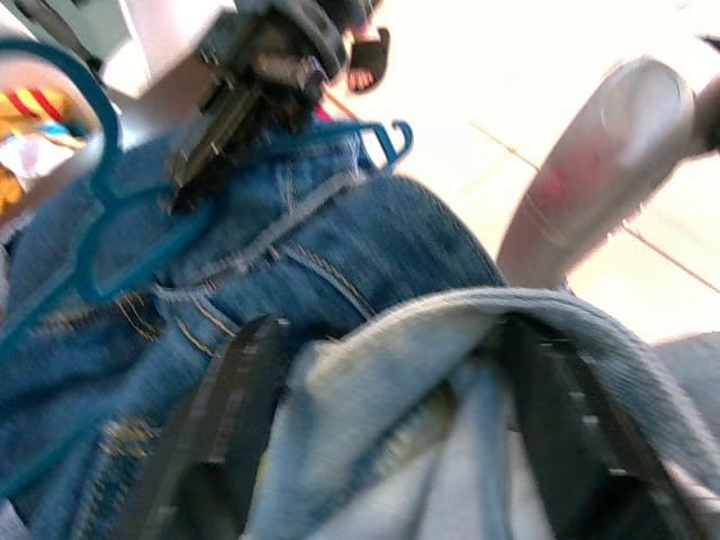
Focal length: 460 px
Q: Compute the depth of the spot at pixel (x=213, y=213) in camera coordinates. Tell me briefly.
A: In camera coordinates, the spot at pixel (x=213, y=213) has a depth of 24.1 centimetres.
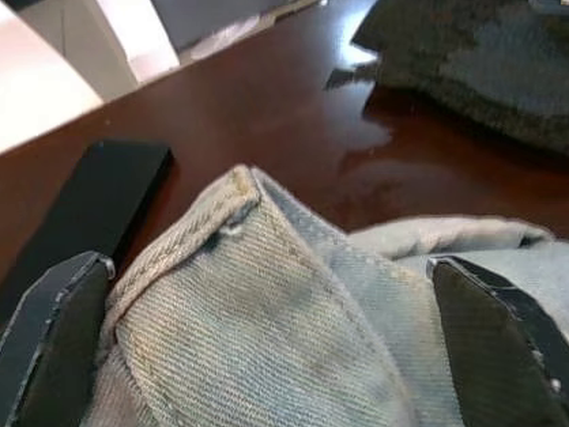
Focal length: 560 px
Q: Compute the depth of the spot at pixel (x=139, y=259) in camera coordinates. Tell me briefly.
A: In camera coordinates, the spot at pixel (x=139, y=259) has a depth of 10.3 centimetres.
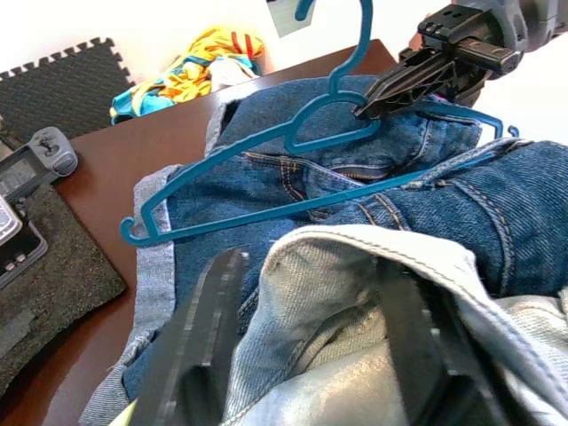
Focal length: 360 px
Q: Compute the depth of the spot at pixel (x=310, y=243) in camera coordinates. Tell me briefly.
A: In camera coordinates, the spot at pixel (x=310, y=243) has a depth of 9.2 centimetres.
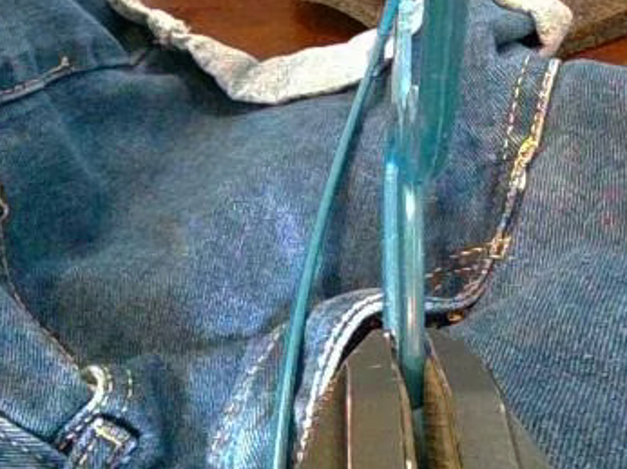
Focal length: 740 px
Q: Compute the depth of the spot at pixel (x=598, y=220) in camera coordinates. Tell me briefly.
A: In camera coordinates, the spot at pixel (x=598, y=220) has a depth of 15.8 centimetres.
